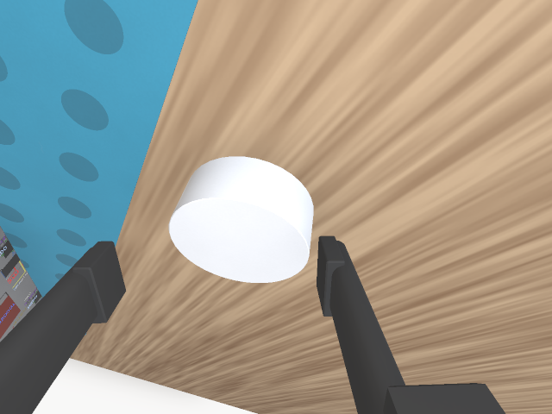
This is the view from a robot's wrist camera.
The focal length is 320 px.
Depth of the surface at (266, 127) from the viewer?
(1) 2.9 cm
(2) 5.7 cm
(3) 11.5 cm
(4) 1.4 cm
(3) 11.5 cm
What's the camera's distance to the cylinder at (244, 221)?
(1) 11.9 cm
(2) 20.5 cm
(1) 11.9 cm
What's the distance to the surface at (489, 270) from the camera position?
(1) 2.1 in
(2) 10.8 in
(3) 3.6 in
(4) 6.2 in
(4) 6.2 in
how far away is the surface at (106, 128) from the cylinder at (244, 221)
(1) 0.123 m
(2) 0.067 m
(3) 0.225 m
(2) 0.067 m
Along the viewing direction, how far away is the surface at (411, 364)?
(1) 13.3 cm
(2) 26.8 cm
(2) 26.8 cm
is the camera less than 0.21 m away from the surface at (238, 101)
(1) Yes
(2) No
(1) Yes
